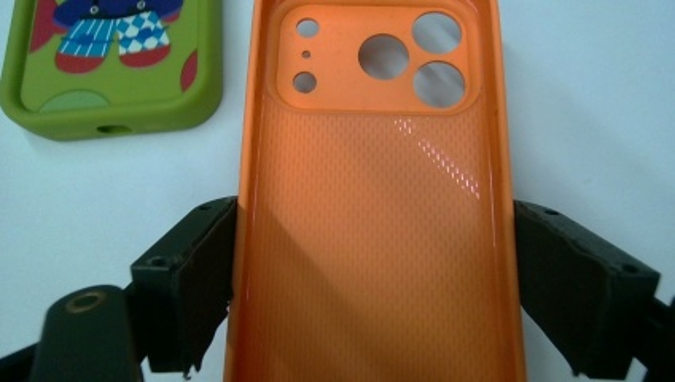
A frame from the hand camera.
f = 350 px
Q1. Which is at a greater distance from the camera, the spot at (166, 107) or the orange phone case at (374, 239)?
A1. The spot at (166, 107) is farther.

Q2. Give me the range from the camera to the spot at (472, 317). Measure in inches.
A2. Roughly 3.3 inches from the viewpoint.

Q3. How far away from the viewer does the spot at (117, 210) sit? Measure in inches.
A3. 4.7 inches, roughly.

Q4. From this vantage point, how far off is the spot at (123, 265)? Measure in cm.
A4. That's 11.5 centimetres.

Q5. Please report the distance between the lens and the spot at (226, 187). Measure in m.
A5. Close to 0.120 metres.

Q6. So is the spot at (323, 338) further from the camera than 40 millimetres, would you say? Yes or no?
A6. Yes.

